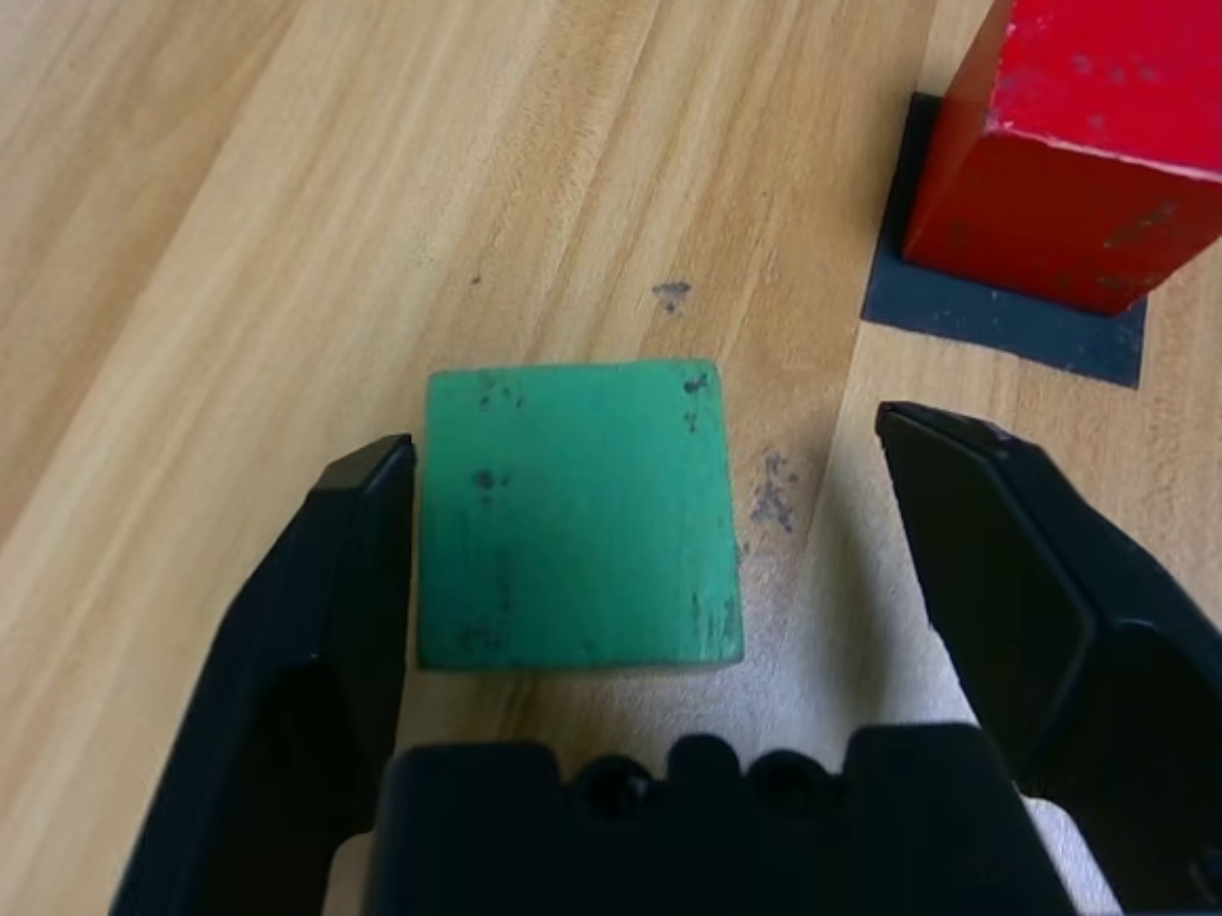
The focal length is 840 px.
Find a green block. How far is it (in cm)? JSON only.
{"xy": [583, 516], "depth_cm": 11.3}
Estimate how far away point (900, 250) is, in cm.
16.3
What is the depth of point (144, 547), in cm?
15.2
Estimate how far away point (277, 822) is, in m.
0.073
